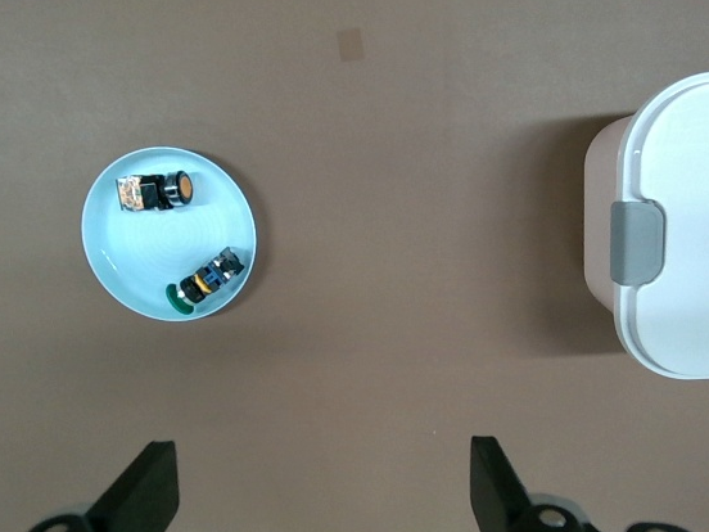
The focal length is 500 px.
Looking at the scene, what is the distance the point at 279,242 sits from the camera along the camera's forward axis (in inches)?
21.02

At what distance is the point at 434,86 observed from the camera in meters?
0.494

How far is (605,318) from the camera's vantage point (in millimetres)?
538

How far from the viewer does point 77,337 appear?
0.565m

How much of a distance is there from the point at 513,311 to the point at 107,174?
0.450 metres

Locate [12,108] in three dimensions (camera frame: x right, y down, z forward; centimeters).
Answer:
(-35.5, -16.3, 51.3)

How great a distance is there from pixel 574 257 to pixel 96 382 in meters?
0.553

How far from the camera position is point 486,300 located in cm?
53.9

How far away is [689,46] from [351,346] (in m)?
0.455

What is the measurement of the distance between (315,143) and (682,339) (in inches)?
14.61

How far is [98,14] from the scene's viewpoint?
0.491 metres

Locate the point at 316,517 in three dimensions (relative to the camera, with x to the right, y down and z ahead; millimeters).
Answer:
(-46, 305, 604)

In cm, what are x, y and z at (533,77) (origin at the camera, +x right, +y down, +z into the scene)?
(17.8, -18.7, 48.9)

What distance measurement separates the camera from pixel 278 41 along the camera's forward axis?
0.491 meters

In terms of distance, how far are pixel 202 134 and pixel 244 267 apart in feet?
0.476

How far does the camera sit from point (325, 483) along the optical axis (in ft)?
1.947

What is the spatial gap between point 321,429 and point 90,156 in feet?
1.287

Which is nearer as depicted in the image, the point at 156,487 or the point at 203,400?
the point at 156,487

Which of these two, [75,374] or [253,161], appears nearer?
[253,161]

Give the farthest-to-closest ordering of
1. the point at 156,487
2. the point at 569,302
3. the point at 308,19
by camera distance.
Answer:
the point at 569,302
the point at 308,19
the point at 156,487

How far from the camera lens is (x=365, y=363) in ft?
1.833

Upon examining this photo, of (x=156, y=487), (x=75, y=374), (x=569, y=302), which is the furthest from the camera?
(x=75, y=374)
